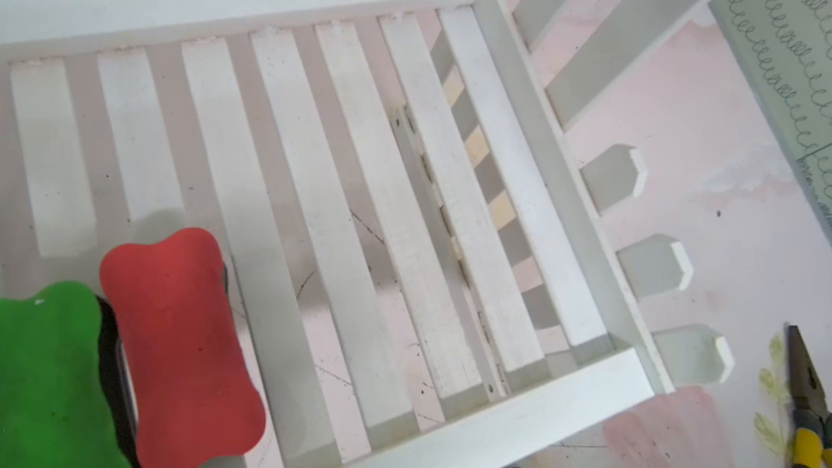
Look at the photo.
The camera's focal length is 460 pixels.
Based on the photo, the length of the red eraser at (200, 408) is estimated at 7 cm.
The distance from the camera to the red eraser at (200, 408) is 14 cm.
